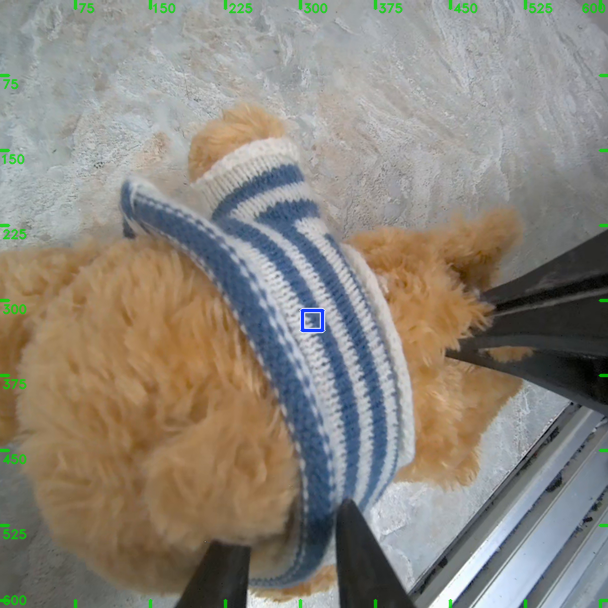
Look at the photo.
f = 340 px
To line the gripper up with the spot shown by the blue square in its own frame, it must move 48mm up.
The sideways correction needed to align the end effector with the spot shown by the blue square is 6mm to the right.
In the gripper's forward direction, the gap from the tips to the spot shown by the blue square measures 19mm.
